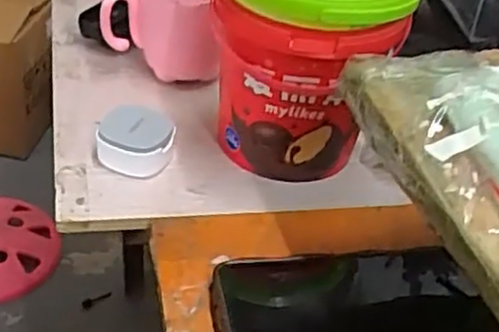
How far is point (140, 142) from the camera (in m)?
0.517
